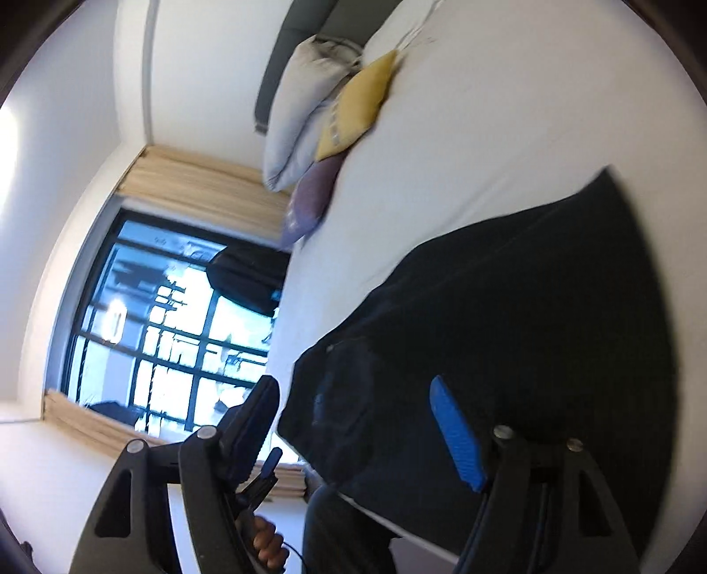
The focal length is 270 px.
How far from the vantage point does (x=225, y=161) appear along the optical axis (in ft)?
8.391

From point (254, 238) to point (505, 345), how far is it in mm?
2744

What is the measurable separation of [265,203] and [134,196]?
4.959 ft

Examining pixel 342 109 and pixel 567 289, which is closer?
pixel 567 289

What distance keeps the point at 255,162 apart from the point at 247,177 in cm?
20.4

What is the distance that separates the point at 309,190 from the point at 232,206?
192.3 centimetres

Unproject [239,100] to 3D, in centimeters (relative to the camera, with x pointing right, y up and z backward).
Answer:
(-108.5, 197.9, -187.2)

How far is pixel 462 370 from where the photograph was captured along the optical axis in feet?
0.532

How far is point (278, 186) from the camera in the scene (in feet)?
6.310

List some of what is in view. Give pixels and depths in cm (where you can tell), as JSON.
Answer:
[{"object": "pale grey pillow", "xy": [300, 110], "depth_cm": 127.9}, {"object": "purple pillow", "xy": [309, 198], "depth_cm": 98.0}, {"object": "yellow pillow", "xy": [358, 105], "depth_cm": 77.2}, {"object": "large window", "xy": [168, 326]}, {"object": "pants", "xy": [507, 345], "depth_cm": 14.0}]

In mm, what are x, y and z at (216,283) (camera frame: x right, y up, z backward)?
(-1138, 201, -2074)

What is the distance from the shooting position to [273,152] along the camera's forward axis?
159.8cm

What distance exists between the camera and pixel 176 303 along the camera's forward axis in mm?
2670

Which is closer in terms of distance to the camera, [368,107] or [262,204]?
[368,107]

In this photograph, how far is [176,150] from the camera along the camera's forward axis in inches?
91.21

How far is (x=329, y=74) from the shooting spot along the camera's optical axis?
107.6cm

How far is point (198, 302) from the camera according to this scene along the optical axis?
2.791 metres
